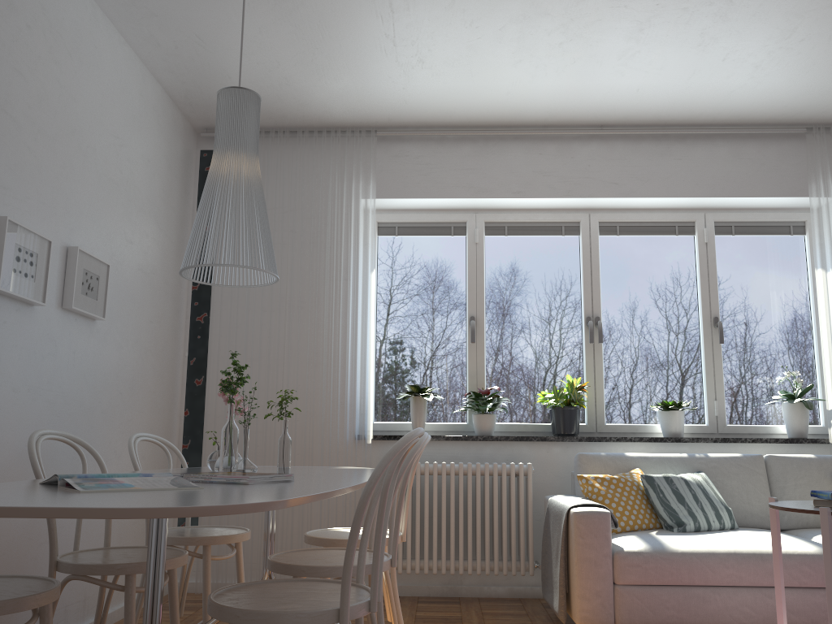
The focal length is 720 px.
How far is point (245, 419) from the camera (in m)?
2.33
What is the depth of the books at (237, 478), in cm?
199.0
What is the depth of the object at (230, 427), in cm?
260.8
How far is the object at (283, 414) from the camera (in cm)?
249.8
